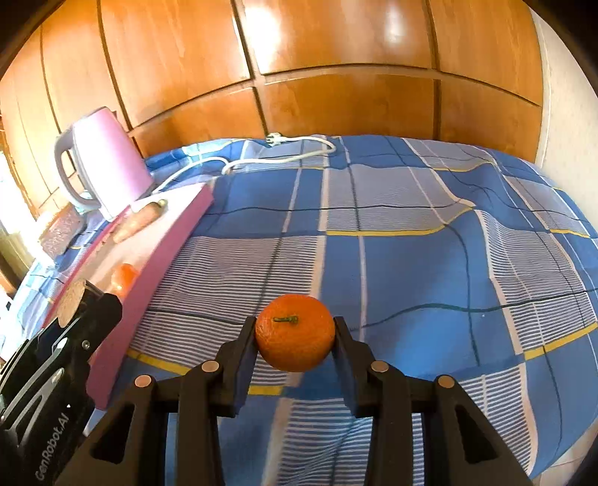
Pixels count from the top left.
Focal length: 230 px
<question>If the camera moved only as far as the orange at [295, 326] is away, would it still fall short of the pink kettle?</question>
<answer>Yes</answer>
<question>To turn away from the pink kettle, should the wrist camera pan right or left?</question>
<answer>Right</answer>
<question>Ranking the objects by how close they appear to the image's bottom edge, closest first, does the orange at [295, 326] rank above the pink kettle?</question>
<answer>Yes</answer>
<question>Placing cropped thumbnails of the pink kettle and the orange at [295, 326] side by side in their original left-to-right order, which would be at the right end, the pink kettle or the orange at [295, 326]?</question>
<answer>The orange</answer>
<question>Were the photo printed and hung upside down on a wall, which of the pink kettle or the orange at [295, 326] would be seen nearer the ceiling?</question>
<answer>The orange</answer>
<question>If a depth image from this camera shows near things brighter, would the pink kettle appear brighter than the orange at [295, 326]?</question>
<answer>No</answer>
